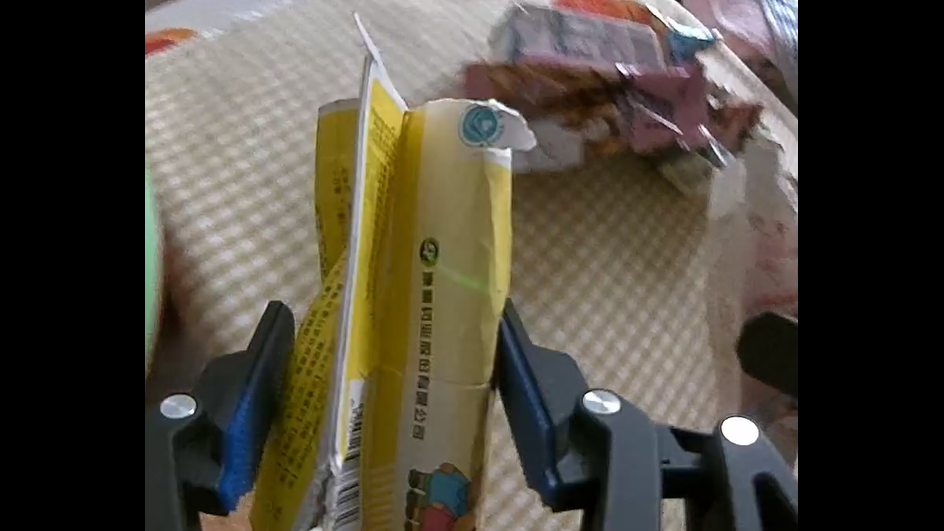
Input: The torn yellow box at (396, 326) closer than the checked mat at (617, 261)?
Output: Yes.
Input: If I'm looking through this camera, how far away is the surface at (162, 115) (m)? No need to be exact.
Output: 0.22 m.
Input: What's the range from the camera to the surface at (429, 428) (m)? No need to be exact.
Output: 0.10 m.
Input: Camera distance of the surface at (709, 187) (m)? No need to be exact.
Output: 0.29 m.
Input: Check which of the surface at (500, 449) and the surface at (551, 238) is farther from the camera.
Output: The surface at (551, 238).
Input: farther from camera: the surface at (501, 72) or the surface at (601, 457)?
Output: The surface at (501, 72).
